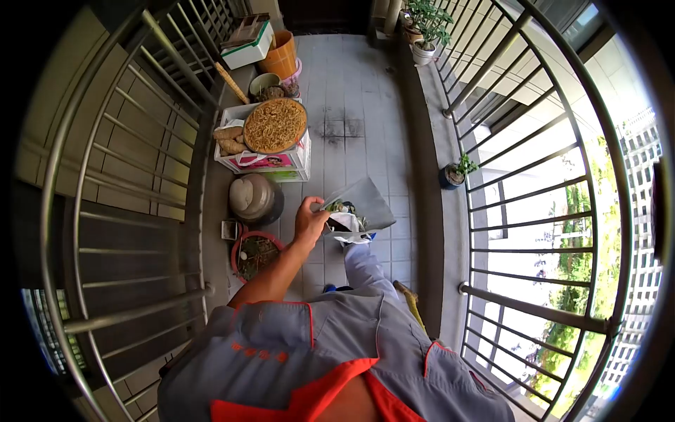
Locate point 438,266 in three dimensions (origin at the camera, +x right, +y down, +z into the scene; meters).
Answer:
(0.635, 0.354, 1.267)

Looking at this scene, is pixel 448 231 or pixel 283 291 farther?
pixel 448 231

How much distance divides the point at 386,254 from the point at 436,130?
934mm

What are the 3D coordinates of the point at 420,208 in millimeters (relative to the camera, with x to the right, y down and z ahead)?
(560, -26, 1439)

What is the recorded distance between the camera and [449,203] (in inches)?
48.50

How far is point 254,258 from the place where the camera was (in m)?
1.183

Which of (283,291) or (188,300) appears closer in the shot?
(283,291)

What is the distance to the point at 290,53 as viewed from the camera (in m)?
1.305

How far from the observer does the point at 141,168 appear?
4.159 ft

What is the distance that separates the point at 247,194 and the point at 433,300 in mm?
1340

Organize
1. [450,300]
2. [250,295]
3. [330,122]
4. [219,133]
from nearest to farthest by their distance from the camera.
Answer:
[250,295], [219,133], [450,300], [330,122]

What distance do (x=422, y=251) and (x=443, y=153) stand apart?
0.690 meters

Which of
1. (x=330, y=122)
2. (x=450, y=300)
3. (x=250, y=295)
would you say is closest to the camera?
(x=250, y=295)

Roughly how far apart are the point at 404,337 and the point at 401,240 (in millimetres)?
1277

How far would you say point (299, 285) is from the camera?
135.4cm

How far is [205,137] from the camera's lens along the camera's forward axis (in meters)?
1.141

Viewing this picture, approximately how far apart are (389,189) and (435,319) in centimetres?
99.0

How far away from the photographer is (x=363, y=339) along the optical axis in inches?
10.28

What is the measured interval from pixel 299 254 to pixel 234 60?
1780mm

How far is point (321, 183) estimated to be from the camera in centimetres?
150.7

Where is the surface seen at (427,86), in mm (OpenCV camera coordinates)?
(669, -963, 1357)

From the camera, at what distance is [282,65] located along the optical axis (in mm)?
1296
